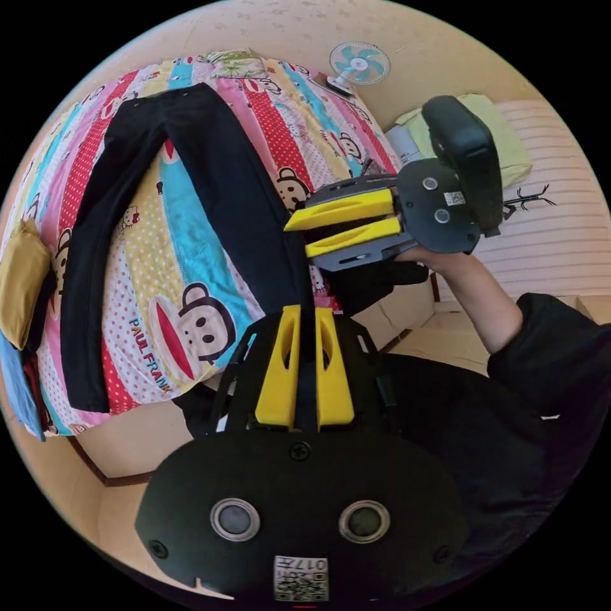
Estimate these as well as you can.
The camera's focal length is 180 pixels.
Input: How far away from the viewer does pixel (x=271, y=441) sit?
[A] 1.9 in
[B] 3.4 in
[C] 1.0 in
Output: A
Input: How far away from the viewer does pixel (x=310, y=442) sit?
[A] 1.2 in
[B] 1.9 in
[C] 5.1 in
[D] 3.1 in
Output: B
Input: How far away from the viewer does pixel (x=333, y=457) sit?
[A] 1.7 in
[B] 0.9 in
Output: A
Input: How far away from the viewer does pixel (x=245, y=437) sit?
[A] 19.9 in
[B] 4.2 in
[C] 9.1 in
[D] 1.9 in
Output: D
